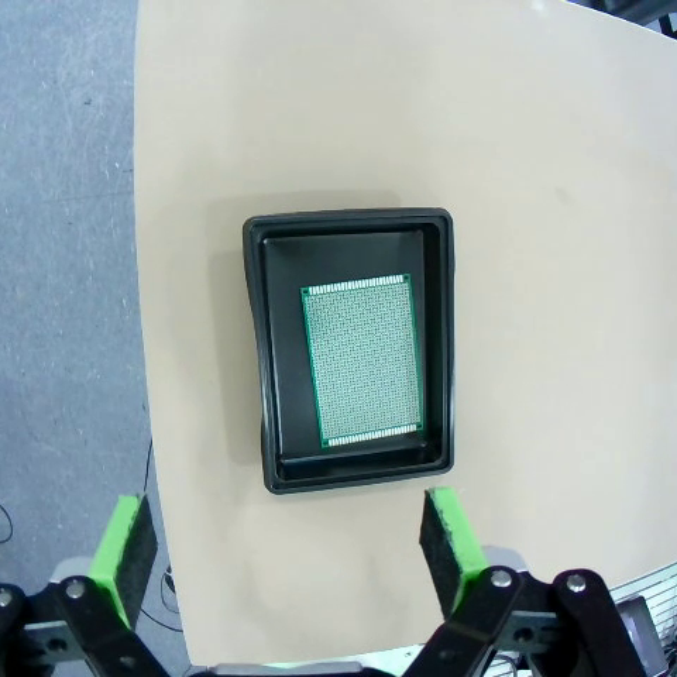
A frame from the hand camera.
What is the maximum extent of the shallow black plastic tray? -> Maybe 0.189 meters.
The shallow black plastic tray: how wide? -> Probably around 0.134 meters.
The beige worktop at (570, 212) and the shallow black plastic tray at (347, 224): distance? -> Around 0.201 meters, point to point.
